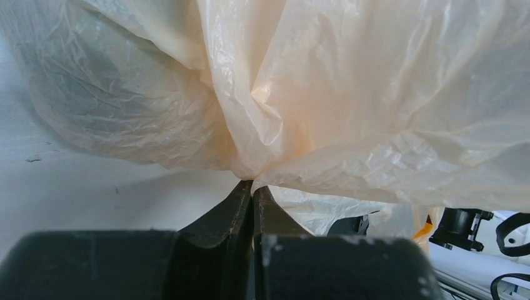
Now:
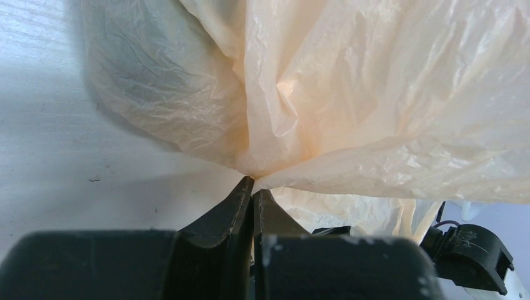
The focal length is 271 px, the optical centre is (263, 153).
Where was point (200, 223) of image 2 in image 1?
on the gripper
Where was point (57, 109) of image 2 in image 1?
out of view
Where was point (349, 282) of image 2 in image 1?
on the gripper
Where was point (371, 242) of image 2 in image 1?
on the gripper
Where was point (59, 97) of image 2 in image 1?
out of view
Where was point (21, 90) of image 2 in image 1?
out of view
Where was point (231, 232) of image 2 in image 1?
on the gripper
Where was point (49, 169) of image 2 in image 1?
out of view
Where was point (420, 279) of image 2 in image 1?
on the gripper
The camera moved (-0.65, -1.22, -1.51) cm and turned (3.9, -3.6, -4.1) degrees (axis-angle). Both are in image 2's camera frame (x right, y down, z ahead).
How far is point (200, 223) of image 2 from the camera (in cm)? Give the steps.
Match in image 1: it moves with the camera, so can't triangulate
Depth: about 8.4 cm
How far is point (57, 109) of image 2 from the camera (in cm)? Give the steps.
Match in image 1: out of view, so can't triangulate
Depth: about 11.5 cm
